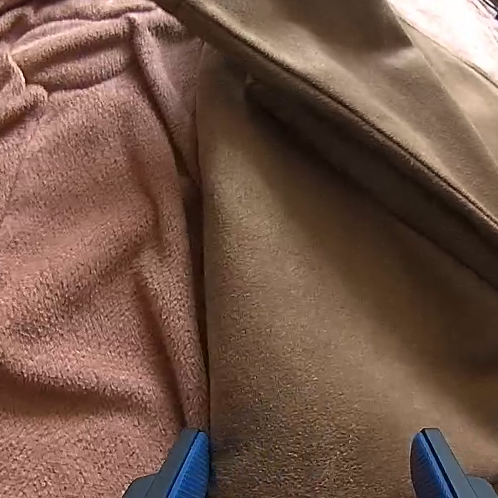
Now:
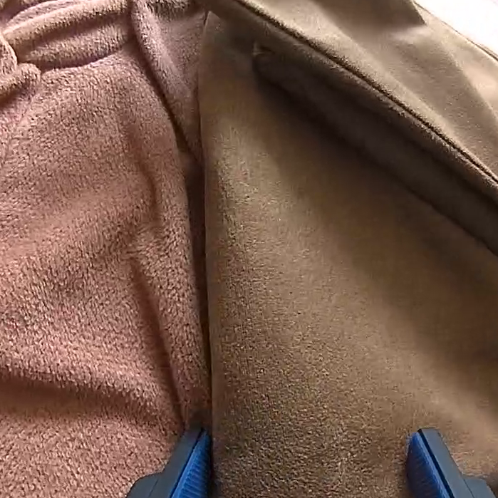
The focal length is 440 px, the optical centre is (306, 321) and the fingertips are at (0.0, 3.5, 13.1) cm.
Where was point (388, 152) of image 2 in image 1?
[372, 178]
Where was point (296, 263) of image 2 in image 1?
[285, 280]
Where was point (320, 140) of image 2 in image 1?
[309, 165]
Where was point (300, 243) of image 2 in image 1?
[289, 261]
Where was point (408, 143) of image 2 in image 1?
[390, 169]
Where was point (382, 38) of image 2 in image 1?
[370, 63]
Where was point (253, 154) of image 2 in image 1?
[247, 178]
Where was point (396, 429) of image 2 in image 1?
[385, 430]
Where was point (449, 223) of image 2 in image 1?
[430, 244]
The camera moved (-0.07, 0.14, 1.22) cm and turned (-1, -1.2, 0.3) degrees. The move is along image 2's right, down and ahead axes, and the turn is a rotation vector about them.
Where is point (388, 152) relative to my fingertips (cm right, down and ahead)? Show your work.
Match in image 1: (372, 178)
Lens distortion: too large to triangulate
Depth by eye ≈ 14.4 cm
Right of the camera ≈ 2.9 cm
Down from the camera ≈ -5.9 cm
From the fingertips = (right, down, depth) - fingertips = (2.9, -5.9, 14.4) - (0.0, 3.5, 13.1) = (2.9, -9.4, 1.3) cm
Between the fingers? no
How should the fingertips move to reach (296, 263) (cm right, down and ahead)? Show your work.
Match in image 1: (285, 280)
Lens distortion: small
Corrected for the turn = (285, 280) rotated by (1, 1.2, -0.3) degrees = (294, 272)
Shift in y = 272 - 263 = 9 px, too small to triangulate
Depth by eye ≈ 12.3 cm
Right of the camera = (x - centre x) * depth / focal length = (296 - 306) * 12.3 / 440 = -0.3 cm
Down from the camera = (y - centre y) * depth / focal length = (263 - 321) * 12.3 / 440 = -1.6 cm
From the fingertips = (right, down, depth) - fingertips = (-0.3, -1.6, 12.3) - (0.0, 3.5, 13.1) = (-0.3, -5.1, -0.8) cm
Between the fingers? no
